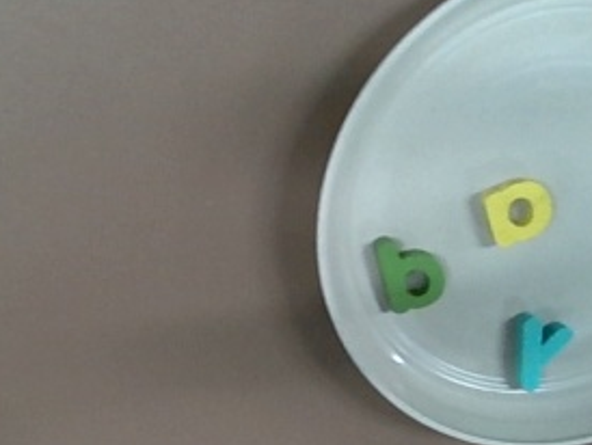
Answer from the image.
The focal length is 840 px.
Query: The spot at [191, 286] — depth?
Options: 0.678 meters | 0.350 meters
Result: 0.350 meters
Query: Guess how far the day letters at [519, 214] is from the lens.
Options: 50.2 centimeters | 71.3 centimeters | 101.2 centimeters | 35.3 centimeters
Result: 35.3 centimeters
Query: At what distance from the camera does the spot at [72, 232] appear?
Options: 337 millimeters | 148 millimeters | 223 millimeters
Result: 337 millimeters
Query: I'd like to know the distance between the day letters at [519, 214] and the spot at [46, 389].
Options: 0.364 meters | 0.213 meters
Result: 0.213 meters
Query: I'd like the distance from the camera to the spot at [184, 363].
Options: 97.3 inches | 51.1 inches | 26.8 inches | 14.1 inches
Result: 14.1 inches
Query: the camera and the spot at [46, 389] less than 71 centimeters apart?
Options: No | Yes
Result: Yes
